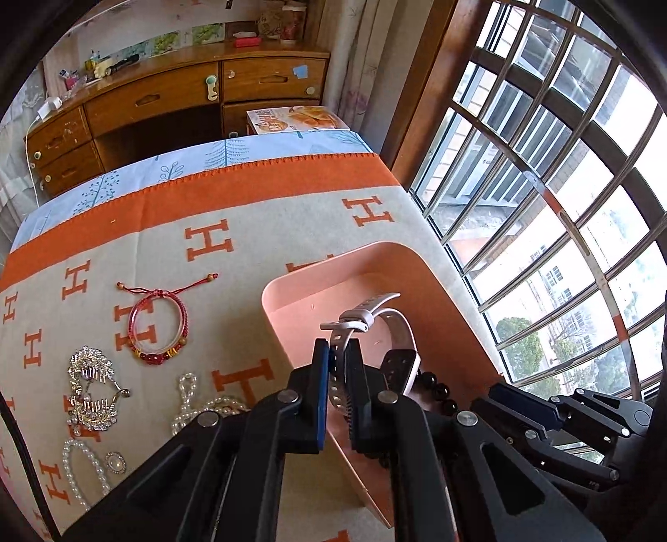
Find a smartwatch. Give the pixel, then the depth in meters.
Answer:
[377, 333], 0.207 meters

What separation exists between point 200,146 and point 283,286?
0.952 feet

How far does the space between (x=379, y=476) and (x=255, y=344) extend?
139 millimetres

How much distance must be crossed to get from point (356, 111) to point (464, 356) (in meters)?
0.868

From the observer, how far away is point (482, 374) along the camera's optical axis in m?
0.168

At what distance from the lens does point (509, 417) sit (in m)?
0.102

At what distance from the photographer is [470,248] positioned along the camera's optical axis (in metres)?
1.257

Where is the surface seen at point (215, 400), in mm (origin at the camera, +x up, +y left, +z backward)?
(-86, 85, -159)

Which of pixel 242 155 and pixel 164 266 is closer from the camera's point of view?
pixel 164 266

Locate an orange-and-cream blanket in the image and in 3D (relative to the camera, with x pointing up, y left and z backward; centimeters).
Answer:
[259,208], at (7.8, 7.7, -25.5)

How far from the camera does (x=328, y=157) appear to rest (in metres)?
0.322

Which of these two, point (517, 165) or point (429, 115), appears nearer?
point (517, 165)

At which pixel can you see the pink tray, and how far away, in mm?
(291,300), 201 mm

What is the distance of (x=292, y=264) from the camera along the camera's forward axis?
0.746 feet

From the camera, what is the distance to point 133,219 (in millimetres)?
222

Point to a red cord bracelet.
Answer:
(158, 329)

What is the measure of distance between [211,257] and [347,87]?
2.602 ft

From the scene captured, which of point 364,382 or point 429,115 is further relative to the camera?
point 429,115

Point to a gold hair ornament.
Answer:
(91, 387)

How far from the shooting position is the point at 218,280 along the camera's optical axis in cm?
20.7

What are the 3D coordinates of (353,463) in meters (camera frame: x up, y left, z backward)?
(-0.129, -0.016, -0.150)

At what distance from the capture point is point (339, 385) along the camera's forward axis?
0.109 metres
